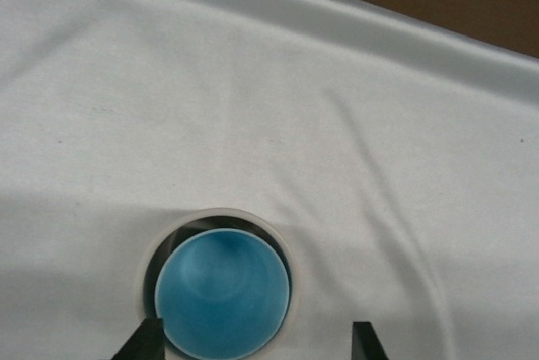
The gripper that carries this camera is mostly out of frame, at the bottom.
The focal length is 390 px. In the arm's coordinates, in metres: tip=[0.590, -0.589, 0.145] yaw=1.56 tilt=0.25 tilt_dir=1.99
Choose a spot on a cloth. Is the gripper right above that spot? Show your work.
Cloth: pixel (139, 88)
Where the gripper would land: (229, 284)
Error right in the picture ≈ -0.064 m
Error up in the picture ≈ 0.147 m
Picture right, in the arm's axes = (cos(yaw), sin(yaw)) = (cos(1.56), sin(1.56)) = (0.011, 1.000)
Picture up, in the arm's axes = (-sin(yaw), cos(yaw)) = (-1.000, 0.011)
Move = error right · picture right + error up · picture up = -0.064 · (0.011, 1.000) + 0.147 · (-1.000, 0.011) = (-0.148, -0.062) m
New position = tip + move = (0.590, -0.589) + (-0.148, -0.062) = (0.442, -0.651) m
Distance to move = √((-0.148)² + (-0.062)²) = 0.160 m
Lined up (within 0.02 m)? 0.160 ≥ 0.02, so no
